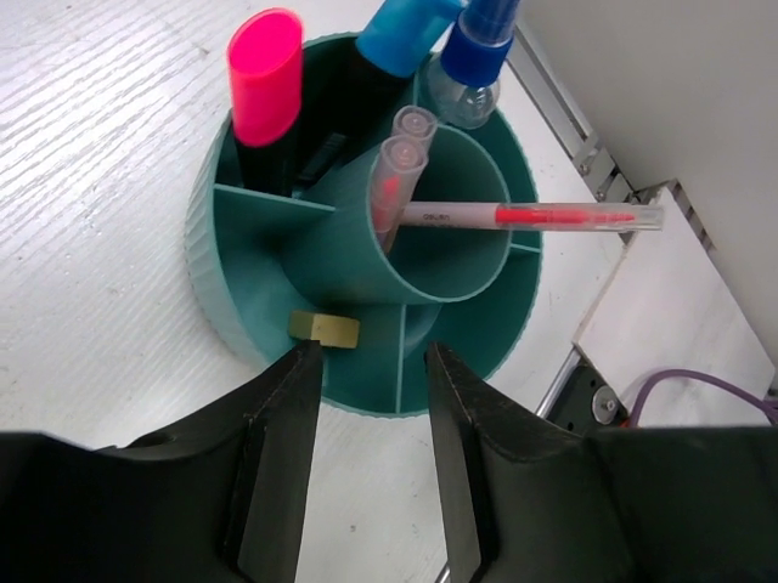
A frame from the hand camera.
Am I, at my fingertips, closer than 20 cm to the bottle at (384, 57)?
yes
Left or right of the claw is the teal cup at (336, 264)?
left
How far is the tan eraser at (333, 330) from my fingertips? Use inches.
2.3 in
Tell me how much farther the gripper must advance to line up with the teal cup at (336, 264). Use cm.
4.2 cm
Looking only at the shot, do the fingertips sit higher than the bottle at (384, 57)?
no
